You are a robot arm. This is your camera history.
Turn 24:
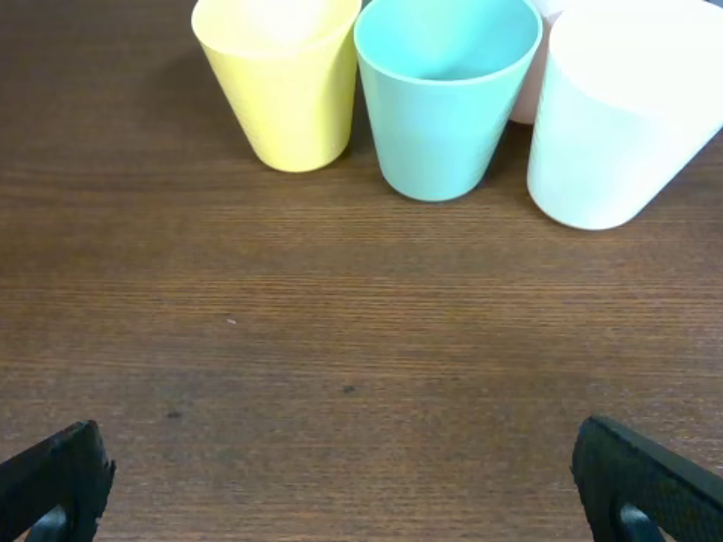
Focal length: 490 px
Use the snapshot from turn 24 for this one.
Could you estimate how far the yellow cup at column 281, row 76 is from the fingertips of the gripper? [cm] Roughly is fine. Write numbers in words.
Seventeen centimetres.
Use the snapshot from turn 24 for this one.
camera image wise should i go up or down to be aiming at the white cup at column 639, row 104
Up.
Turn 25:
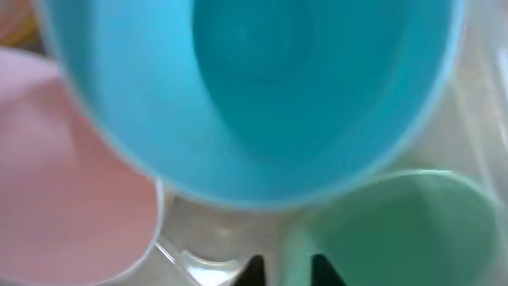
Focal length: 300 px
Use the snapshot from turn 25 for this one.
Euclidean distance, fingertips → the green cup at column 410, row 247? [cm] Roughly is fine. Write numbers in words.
Thirteen centimetres.
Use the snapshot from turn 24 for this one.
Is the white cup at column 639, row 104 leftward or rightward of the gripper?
Right.
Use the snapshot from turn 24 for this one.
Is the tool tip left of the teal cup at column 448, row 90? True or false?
True.
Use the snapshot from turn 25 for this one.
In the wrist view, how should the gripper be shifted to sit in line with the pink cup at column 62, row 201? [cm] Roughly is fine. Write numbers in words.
Left seven centimetres, up two centimetres.
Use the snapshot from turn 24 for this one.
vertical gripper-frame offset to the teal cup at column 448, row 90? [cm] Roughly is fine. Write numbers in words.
Up five centimetres.
